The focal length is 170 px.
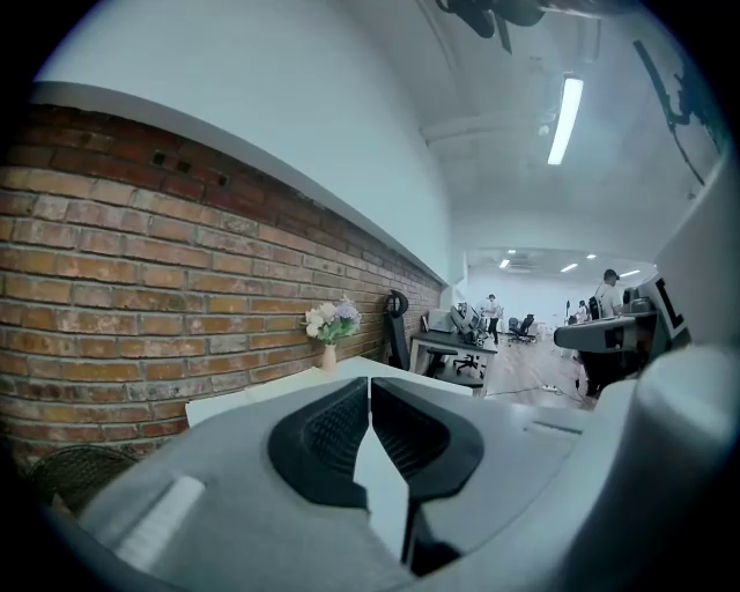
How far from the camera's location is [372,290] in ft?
3.419

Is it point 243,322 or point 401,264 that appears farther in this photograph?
point 401,264

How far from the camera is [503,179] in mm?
2007

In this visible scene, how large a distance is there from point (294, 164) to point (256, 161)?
0.355 feet

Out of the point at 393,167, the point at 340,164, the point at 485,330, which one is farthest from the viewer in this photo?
the point at 485,330

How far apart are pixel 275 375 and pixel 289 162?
68.0cm

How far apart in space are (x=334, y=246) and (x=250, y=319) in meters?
0.459

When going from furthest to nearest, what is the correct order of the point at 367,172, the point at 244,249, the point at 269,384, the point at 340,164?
the point at 367,172 > the point at 340,164 > the point at 244,249 > the point at 269,384

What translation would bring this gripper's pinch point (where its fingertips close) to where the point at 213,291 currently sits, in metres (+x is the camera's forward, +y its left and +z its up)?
(0.270, 0.430, 0.059)

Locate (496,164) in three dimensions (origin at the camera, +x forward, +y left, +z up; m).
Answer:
(1.773, -1.774, 1.808)

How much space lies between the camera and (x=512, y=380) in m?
2.186

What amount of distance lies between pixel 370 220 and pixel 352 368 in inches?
26.81

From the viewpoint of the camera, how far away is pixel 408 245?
43.57 inches

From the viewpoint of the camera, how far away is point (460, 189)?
8.316 feet

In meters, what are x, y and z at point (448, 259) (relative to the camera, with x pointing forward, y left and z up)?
(2.434, -1.168, 0.514)

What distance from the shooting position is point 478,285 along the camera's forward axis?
16.851 feet

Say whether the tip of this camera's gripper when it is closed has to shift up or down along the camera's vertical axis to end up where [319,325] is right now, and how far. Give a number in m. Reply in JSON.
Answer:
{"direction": "down", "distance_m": 0.057}

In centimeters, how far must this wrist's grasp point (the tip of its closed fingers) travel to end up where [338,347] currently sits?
75.4

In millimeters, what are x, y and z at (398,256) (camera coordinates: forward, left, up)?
(1309, -222, 292)

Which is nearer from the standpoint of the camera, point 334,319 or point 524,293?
point 334,319

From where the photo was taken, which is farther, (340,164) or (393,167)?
(393,167)

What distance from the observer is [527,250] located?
2199 mm

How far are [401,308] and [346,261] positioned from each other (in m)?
0.429

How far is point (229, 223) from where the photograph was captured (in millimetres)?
396

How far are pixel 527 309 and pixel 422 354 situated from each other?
15.835 ft

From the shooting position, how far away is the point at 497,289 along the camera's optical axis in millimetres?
4772

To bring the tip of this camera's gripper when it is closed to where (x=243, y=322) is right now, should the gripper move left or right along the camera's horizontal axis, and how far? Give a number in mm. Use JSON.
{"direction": "left", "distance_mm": 386}
